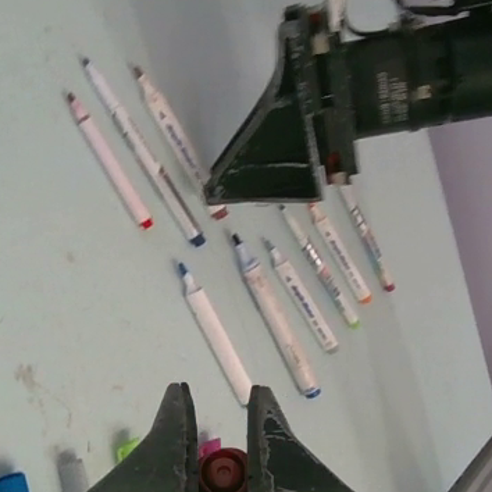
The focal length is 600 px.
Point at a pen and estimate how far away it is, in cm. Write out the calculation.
Location: (131, 135)
Edge pixels: (82, 57), (201, 244)
Apparent size = sqrt((201 - 82)**2 + (244 - 57)**2) = 222 px
Actual size ~ 13.3 cm
Distance = focal length * actual size / apparent size = 600 * 13.3 / 222 = 35.9 cm
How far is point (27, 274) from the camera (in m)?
0.31
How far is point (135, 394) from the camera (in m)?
0.35
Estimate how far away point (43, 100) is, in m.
0.33
